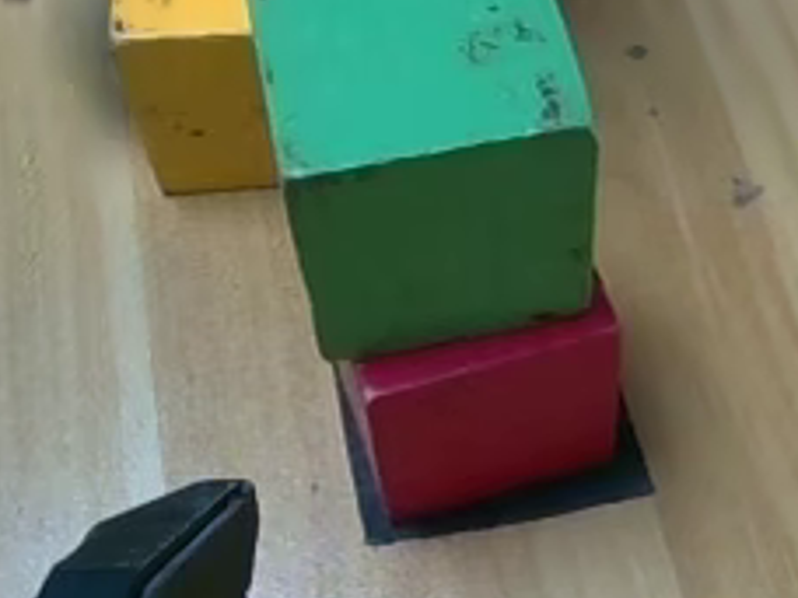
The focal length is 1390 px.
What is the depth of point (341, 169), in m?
0.165
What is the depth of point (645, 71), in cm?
27.8
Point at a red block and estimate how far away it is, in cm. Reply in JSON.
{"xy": [488, 403], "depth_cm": 20.5}
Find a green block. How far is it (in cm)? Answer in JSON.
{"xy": [425, 127], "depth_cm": 16.7}
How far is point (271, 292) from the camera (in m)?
0.251
